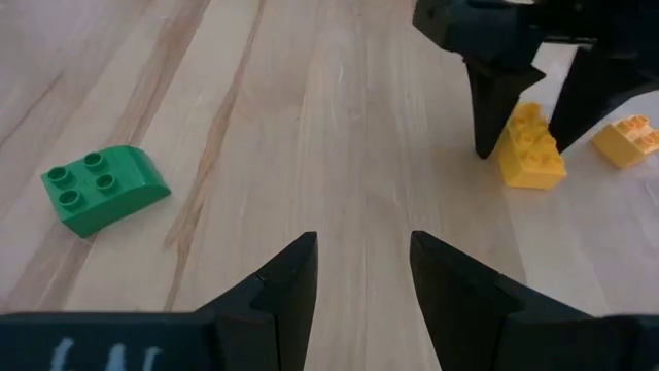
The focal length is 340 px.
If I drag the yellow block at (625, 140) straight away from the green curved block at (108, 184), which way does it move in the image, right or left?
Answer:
right
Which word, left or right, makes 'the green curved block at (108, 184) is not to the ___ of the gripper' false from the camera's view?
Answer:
left
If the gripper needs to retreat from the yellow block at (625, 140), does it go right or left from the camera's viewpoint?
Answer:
left
